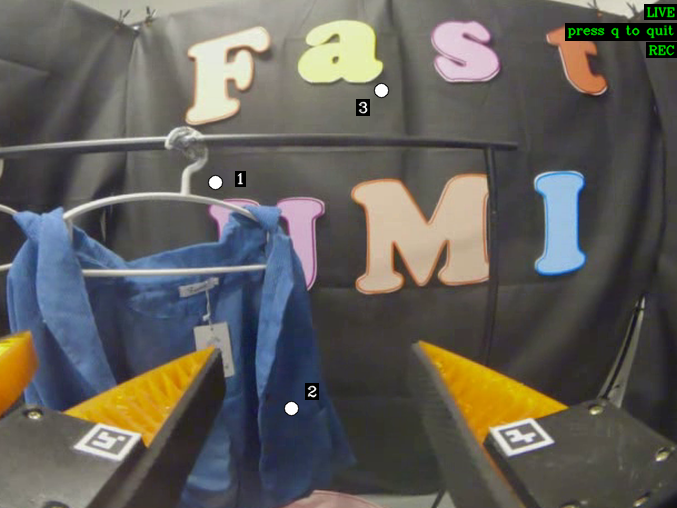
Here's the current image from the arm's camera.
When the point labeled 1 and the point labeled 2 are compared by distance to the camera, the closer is the point labeled 2.
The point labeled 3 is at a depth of 827 millimetres.
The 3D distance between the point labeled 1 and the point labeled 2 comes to 672 millimetres.
